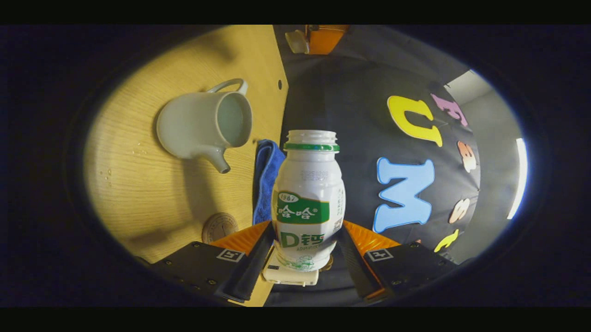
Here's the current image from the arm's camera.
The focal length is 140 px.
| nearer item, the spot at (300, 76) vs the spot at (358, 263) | The spot at (358, 263) |
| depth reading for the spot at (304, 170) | 9.8cm |
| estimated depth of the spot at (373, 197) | 47.8cm |
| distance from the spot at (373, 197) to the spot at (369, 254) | 48.3cm |
